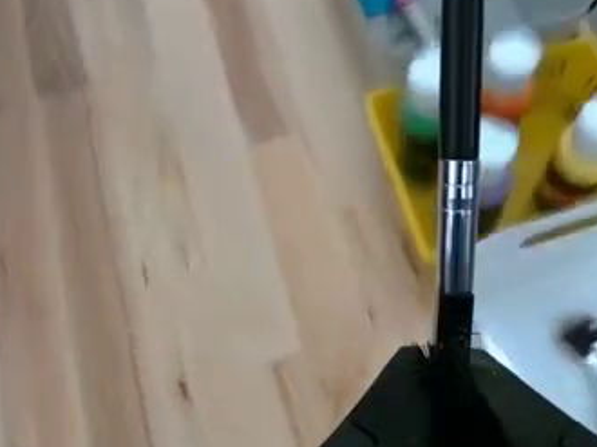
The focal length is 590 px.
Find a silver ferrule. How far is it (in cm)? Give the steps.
Location: (456, 169)
Edges: (458, 160), (458, 294)
Apparent size = 294 - 160 = 134 px
True size ~ 2.2 cm
Distance from the camera = focal length * true size / apparent size = 590 * 2.2 / 134 = 9.7 cm
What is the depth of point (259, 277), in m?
0.37
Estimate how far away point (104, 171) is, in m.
0.39
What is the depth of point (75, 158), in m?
0.40
